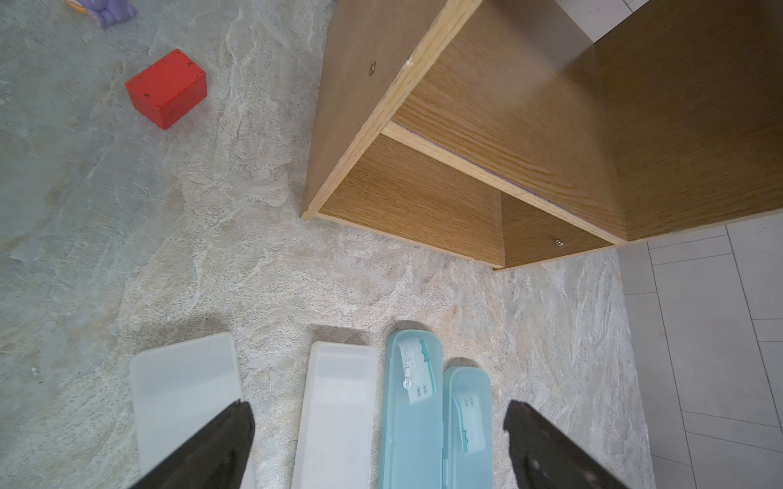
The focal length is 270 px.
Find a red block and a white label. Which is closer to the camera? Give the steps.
Red block: at (167, 89), depth ≈ 23.2 cm
White label: at (417, 382), depth ≈ 31.1 cm
Compare the depths: 23.2 < 31.1
Answer: red block
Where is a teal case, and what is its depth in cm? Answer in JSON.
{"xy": [411, 437], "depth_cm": 29.8}
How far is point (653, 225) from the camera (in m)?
0.270
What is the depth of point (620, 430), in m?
0.536
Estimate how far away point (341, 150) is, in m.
0.195
